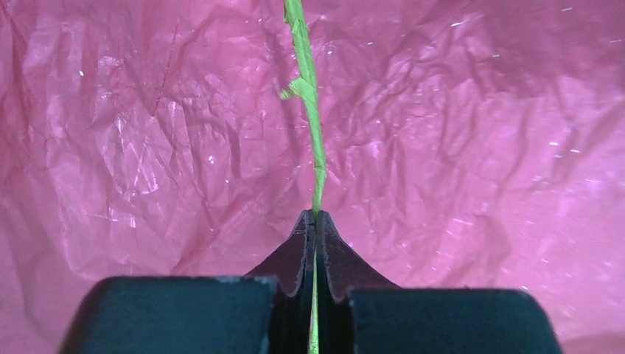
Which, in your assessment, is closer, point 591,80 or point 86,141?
point 86,141

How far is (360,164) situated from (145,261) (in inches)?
5.09

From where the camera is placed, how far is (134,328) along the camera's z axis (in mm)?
30

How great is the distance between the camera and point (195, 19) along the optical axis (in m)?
0.148

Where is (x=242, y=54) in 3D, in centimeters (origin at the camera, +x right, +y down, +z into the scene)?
(-3.7, -6.1, 15.5)

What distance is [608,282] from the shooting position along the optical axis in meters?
0.209

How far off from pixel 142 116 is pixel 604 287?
0.984ft

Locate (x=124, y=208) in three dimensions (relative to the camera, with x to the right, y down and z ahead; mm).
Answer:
(-100, 15, 164)

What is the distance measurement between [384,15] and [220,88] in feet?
0.294

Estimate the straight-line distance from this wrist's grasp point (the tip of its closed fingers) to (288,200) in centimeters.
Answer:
3.1

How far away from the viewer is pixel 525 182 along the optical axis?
190 millimetres

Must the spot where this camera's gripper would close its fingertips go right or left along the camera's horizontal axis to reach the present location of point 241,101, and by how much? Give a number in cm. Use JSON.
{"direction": "left", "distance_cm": 3.7}

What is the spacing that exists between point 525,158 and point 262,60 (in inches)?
6.26

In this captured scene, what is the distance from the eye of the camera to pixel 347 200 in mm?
181

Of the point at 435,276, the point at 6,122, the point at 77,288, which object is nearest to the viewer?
the point at 6,122

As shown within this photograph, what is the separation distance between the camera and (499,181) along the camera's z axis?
0.188 m

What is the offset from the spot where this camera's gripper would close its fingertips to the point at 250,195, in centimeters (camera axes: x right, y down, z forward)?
(-3.6, -0.9, 2.3)

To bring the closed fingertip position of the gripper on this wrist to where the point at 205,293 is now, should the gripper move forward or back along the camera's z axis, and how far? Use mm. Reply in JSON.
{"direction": "back", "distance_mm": 117}

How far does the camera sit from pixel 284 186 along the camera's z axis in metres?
0.174

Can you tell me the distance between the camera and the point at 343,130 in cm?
17.0

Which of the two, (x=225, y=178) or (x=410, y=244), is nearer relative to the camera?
(x=225, y=178)

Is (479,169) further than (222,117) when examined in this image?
Yes

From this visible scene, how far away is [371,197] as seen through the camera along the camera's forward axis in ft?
0.598

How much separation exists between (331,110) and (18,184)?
159 mm

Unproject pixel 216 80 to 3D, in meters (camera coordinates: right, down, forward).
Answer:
(-0.050, -0.049, 0.156)

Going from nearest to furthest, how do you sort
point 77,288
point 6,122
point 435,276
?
point 6,122, point 77,288, point 435,276

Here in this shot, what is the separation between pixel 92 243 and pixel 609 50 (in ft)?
0.981
